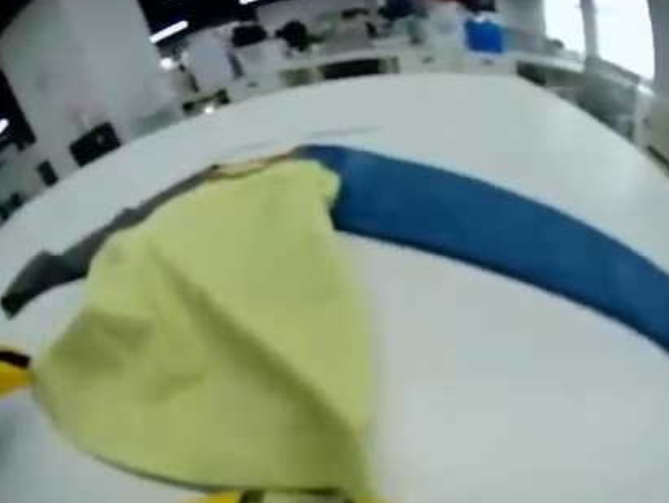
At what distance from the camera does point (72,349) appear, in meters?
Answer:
About 0.183 m.
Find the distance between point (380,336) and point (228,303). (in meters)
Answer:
About 0.088 m.
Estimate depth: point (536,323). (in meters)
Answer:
About 0.165 m.
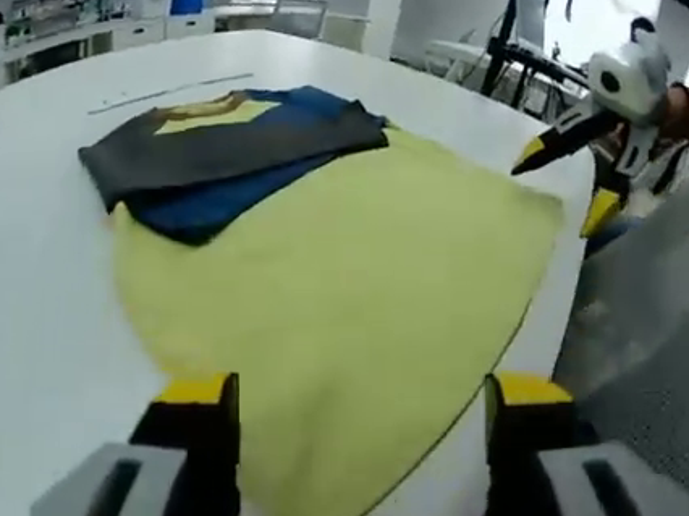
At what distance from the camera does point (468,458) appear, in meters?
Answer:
About 0.133 m.
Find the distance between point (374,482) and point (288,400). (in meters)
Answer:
About 0.054 m.
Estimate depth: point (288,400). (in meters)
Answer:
About 0.147 m.
